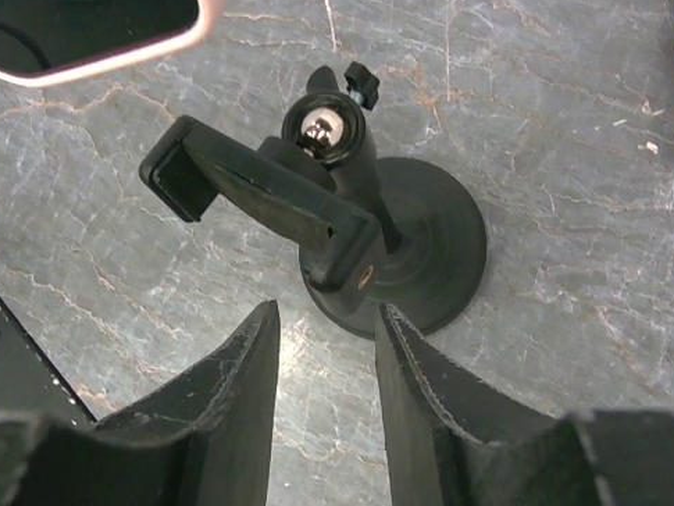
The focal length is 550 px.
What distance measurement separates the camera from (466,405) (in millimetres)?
81

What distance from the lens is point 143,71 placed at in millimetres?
407

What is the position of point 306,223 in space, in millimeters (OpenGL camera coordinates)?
(-8, 8, -149)

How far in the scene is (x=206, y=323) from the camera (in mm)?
349

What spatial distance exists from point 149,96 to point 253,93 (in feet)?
0.274

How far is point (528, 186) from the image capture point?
32.4cm

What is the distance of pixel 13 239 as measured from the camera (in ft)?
1.308

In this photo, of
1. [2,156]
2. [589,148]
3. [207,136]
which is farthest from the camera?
[2,156]

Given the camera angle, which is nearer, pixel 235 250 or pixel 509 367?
pixel 509 367

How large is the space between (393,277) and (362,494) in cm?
12.2

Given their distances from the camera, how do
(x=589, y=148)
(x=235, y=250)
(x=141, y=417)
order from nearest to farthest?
1. (x=141, y=417)
2. (x=589, y=148)
3. (x=235, y=250)

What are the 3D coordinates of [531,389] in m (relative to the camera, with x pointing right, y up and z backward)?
(0.106, -0.075, -0.298)

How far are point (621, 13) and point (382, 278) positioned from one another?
8.90 inches

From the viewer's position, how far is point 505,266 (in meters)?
0.316

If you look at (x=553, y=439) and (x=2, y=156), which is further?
(x=2, y=156)

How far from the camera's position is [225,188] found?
0.548ft

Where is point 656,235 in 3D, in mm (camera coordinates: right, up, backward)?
(179, 10, -302)

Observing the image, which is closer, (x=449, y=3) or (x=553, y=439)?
(x=553, y=439)

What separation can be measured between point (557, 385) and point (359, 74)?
211 millimetres

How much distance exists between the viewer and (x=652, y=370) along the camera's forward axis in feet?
0.943

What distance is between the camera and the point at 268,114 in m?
0.375

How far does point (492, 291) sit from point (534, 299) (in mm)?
23

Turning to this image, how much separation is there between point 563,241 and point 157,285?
257 millimetres
